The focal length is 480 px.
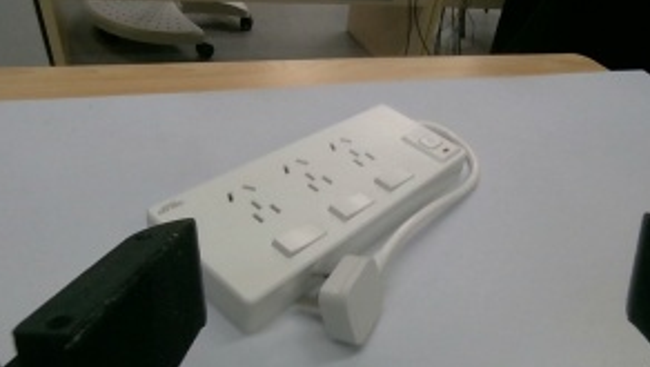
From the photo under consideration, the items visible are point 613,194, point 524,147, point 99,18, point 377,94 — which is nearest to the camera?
point 613,194

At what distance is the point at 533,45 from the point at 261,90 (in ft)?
3.99

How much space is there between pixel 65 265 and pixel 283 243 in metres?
0.12

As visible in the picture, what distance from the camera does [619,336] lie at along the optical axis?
0.880ft

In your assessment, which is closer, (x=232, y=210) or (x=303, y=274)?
(x=303, y=274)

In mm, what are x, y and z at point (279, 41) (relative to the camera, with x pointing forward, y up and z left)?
(2090, 597, 186)

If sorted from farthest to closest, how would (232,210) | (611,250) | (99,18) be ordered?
(99,18)
(611,250)
(232,210)

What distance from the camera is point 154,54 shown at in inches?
72.72

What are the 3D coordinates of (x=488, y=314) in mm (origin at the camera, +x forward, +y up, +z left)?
(270, -76, -95)

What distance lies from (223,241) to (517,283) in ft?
0.59

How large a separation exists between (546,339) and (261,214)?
177 mm

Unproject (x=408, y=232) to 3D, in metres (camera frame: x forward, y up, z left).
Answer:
(0.295, -0.030, -0.052)

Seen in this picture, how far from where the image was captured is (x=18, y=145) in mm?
341

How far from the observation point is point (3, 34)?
4.189ft

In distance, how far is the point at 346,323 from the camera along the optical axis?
0.23 meters

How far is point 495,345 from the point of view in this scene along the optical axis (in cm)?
25.4

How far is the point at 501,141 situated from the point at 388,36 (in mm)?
1597

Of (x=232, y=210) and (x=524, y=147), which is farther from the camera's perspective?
(x=524, y=147)

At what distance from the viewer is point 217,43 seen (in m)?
1.99

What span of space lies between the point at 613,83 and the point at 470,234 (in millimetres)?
399

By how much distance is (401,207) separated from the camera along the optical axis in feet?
1.02

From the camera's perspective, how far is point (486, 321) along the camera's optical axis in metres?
0.27

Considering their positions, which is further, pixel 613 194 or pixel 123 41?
pixel 123 41
